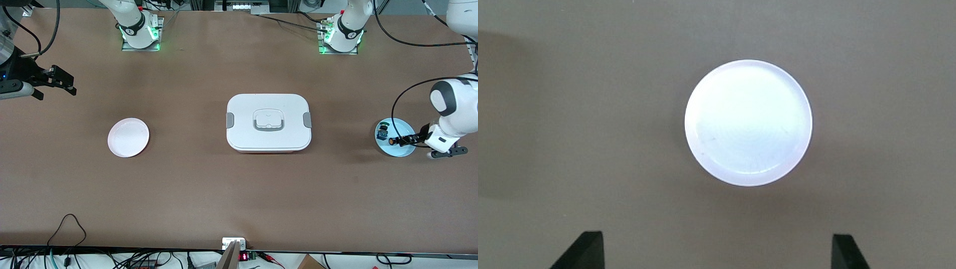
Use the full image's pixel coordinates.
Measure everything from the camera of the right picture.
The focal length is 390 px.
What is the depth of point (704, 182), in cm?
59.6
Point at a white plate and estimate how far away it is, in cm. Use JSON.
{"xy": [747, 122], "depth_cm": 58.0}
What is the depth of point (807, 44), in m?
0.575
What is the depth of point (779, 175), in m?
0.577
